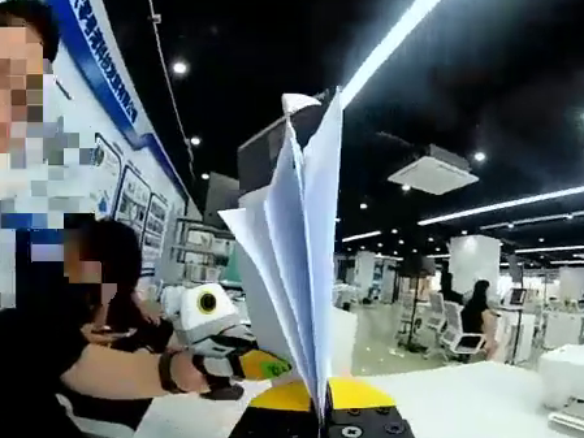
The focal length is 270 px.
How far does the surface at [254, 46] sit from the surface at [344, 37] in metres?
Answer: Close to 0.82 metres.
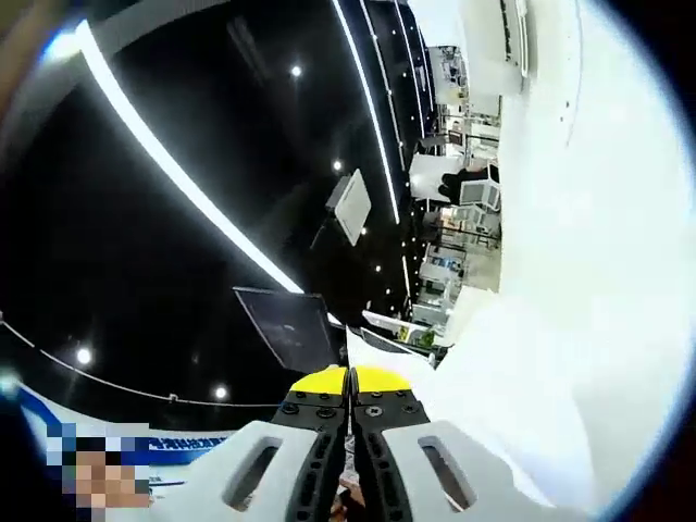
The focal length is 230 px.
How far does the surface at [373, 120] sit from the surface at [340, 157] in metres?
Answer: Close to 1.30 metres.
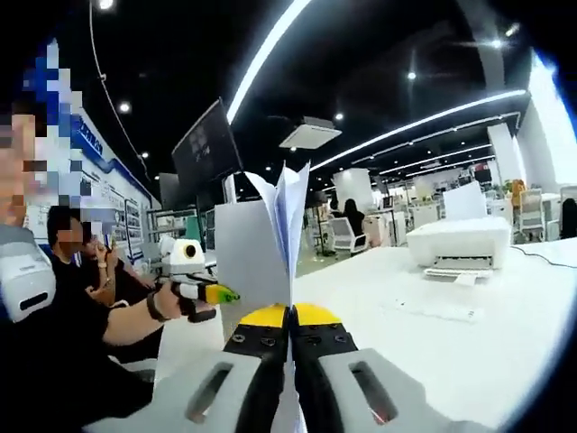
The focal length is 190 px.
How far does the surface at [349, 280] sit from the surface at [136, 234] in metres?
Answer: Close to 4.16 metres.
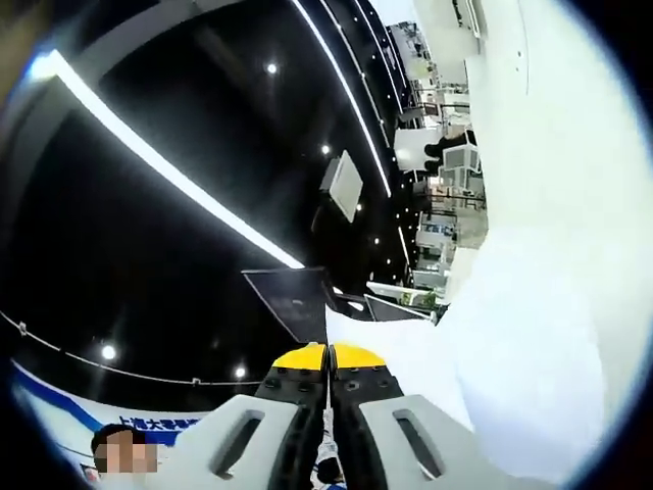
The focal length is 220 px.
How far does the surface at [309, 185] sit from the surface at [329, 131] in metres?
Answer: Close to 1.11 metres.
